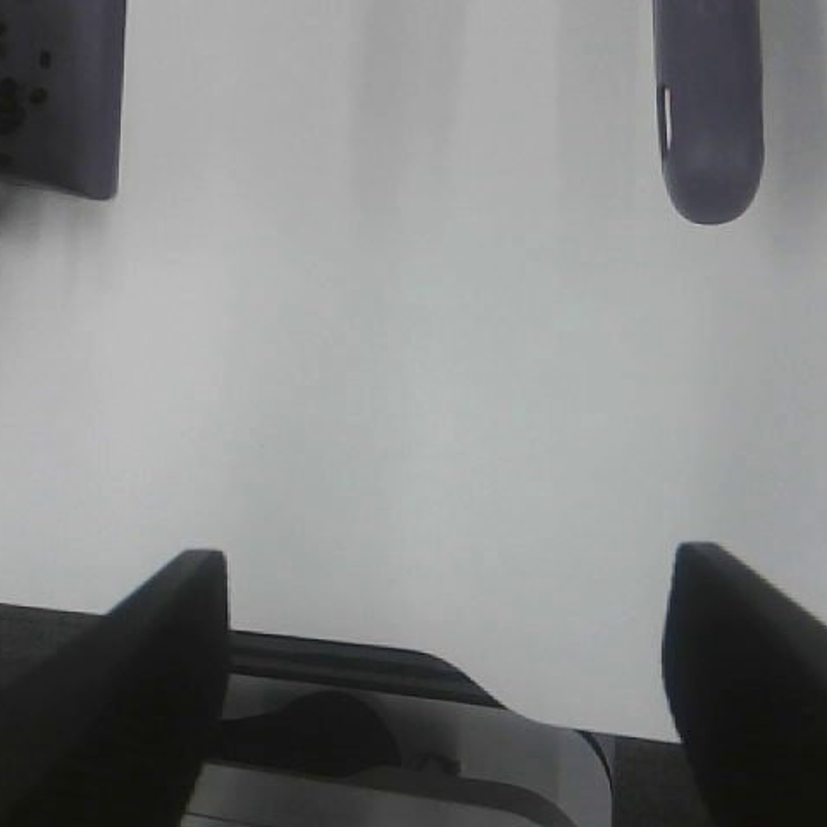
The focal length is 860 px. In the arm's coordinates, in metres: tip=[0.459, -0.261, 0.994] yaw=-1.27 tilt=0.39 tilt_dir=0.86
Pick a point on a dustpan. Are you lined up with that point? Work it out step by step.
Dustpan: pixel (21, 87)
Going straight down, the gripper lands at: (557, 435)
Gap right in the image ~ -0.278 m
Gap up in the image ~ 0.171 m
Image right, in the arm's axes = (cos(yaw), sin(yaw)) = (cos(-1.27), sin(-1.27)) = (0.296, -0.955)
Image up, in the arm's axes = (-sin(yaw), cos(yaw)) = (0.955, 0.296)
Move = gap right * image right + gap up * image up = -0.278 * (0.296, -0.955) + 0.171 * (0.955, 0.296) = (0.081, 0.316) m
New position = tip + move = (0.459, -0.261) + (0.081, 0.316) = (0.540, 0.055) m
Length of the move = sqrt(0.081**2 + 0.316**2) = 0.326 m
Lined up (within 0.02 m)? 0.326 >= 0.02, so no
